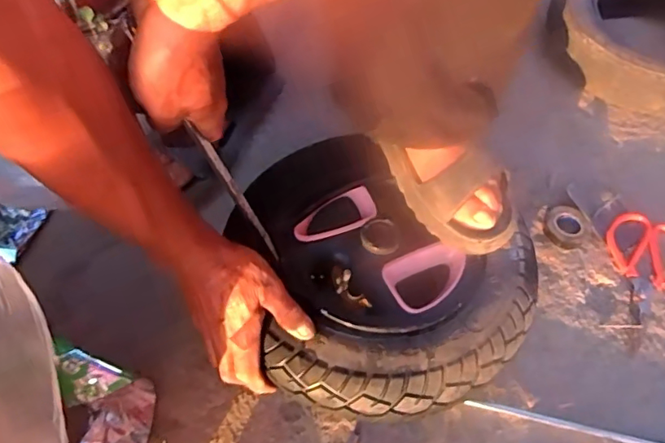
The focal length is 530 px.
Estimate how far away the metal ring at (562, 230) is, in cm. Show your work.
Edges: (542, 227), (587, 227)
Physical span ≈ 5.8 cm
Apparent span = 587 − 542 = 45 px
Depth = focal length × physical span / apparent span = 530 × 5.8 / 45 = 68.3 cm
